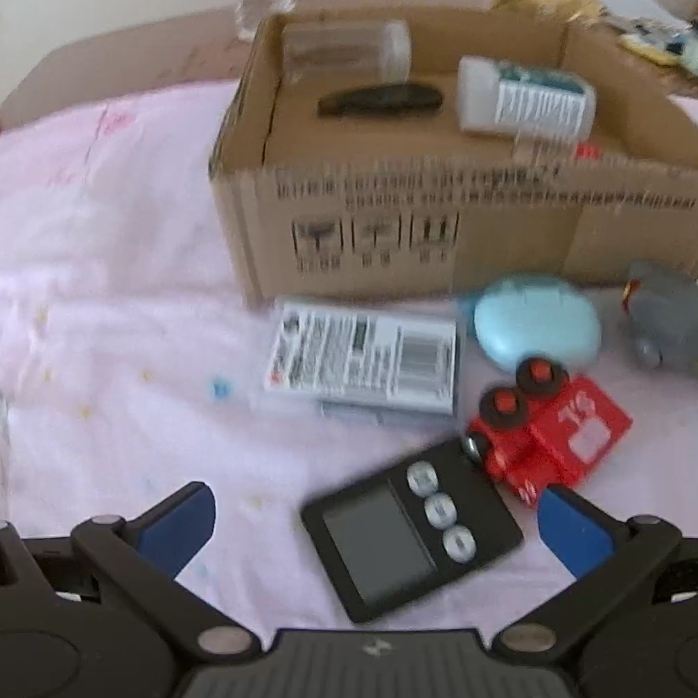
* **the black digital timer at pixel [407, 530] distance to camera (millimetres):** 174
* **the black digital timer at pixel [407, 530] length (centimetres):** 6.7
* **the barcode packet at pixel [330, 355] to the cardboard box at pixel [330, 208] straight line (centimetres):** 6.0
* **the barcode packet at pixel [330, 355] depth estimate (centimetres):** 21.2
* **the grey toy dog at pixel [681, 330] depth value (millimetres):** 191
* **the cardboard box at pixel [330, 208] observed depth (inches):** 7.5
